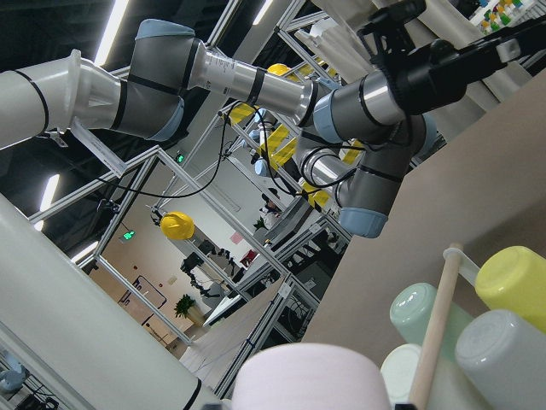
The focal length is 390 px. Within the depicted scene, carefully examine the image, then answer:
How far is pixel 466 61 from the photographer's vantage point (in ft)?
1.409

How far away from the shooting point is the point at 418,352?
338 mm

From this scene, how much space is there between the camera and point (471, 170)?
3.353 ft

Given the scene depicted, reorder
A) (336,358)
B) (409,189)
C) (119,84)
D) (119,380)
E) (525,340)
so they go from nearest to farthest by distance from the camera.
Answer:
(336,358)
(525,340)
(119,380)
(119,84)
(409,189)

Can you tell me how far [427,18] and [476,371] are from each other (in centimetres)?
173.5

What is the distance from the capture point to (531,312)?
0.321 metres

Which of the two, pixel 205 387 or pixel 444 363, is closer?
pixel 444 363

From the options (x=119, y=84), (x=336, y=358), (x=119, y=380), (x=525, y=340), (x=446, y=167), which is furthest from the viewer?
(x=446, y=167)

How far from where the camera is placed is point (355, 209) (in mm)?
725

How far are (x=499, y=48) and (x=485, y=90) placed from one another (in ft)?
5.198

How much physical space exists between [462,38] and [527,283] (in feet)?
5.491

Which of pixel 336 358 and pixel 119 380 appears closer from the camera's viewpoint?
pixel 336 358

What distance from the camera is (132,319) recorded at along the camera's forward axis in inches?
24.13

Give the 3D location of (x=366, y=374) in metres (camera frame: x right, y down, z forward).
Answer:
(0.038, 0.070, 0.162)

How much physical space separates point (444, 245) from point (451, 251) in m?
0.476

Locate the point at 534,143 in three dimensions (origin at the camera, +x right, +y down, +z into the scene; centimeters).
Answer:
(56.7, -13.2, 85.6)

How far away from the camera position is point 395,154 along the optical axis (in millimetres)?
667

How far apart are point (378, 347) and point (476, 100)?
1478 millimetres

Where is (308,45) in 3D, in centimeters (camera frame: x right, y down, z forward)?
(19.9, -91.3, 228.2)

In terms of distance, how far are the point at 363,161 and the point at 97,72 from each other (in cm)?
56.1

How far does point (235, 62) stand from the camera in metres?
0.862

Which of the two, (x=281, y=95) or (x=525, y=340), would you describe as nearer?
(x=525, y=340)

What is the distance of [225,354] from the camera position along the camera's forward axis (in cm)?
175.7
